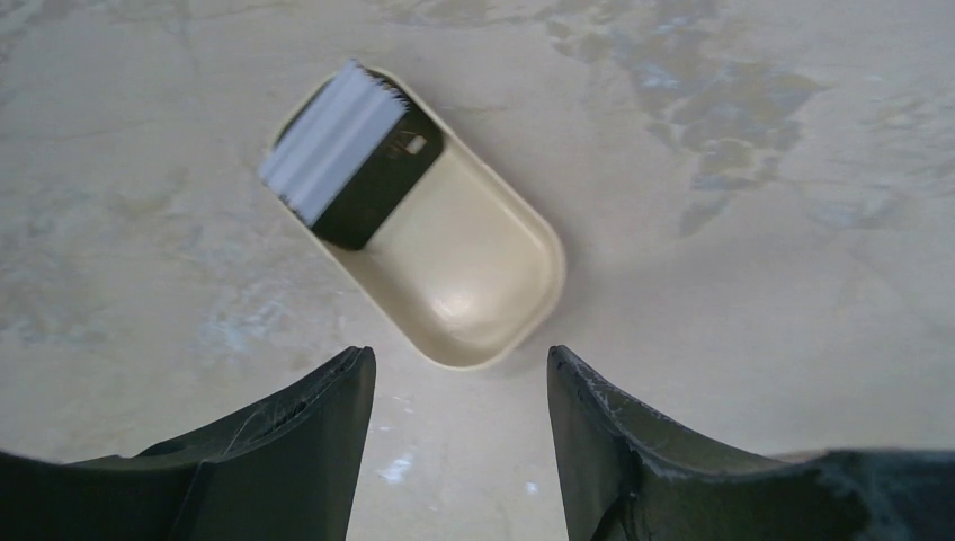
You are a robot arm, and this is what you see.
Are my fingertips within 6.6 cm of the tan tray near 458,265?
No

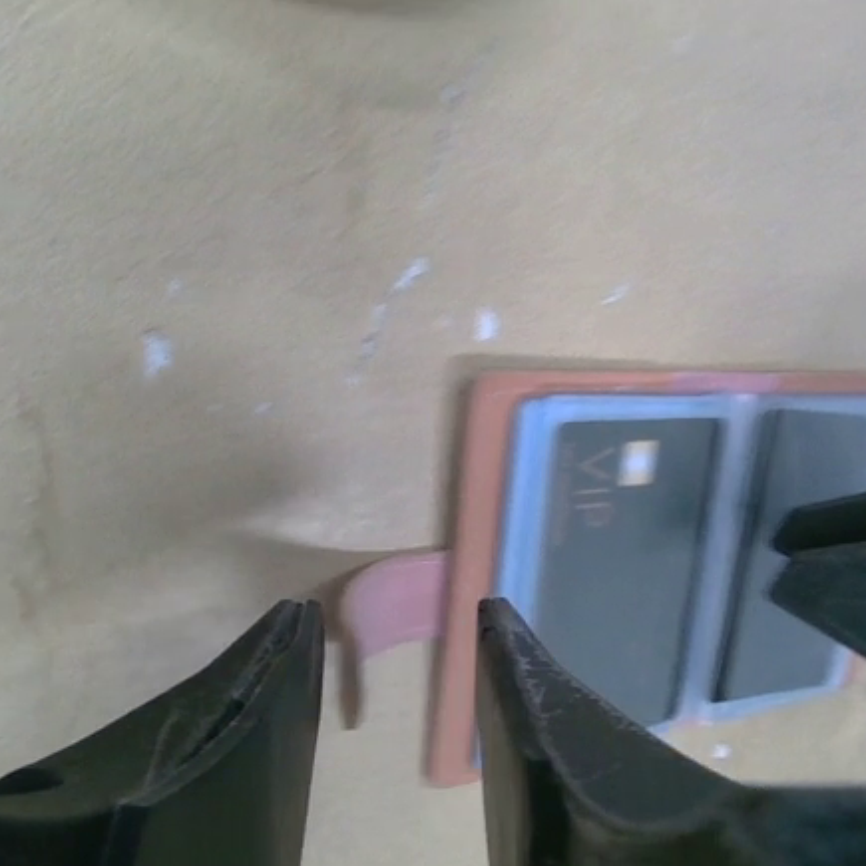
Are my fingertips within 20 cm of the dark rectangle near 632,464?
Yes

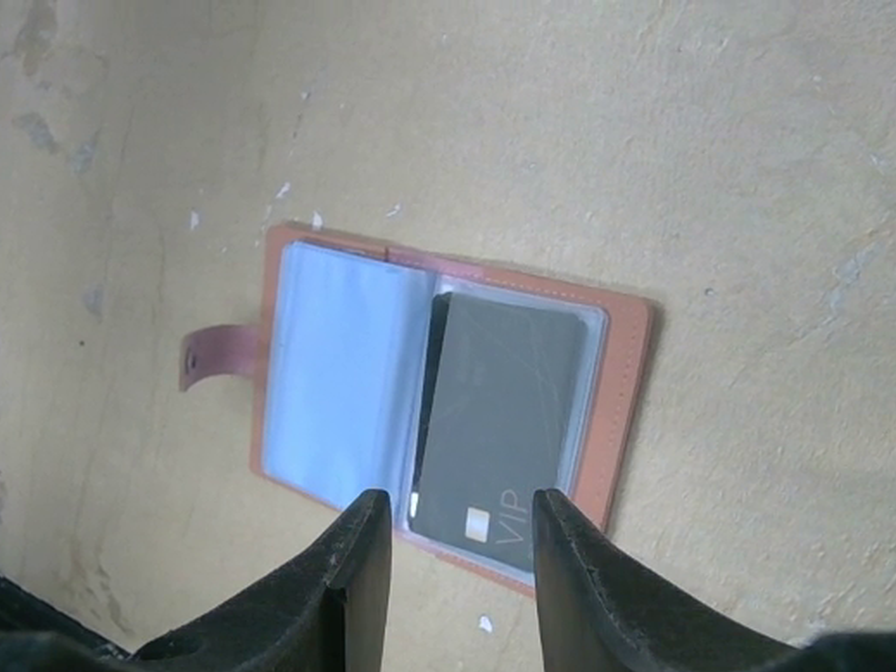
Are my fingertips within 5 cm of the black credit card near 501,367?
No

